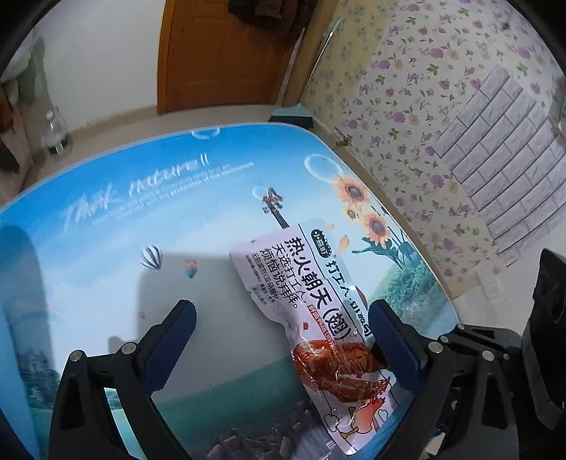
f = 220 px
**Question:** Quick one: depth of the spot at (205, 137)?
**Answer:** 21.3 centimetres

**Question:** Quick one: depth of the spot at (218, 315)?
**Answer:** 12.0 centimetres

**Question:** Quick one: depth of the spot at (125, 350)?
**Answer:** 6.1 centimetres

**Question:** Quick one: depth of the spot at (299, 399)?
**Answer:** 10.2 centimetres

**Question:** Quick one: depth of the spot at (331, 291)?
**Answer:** 14.0 centimetres

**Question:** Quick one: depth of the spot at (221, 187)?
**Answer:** 17.7 centimetres

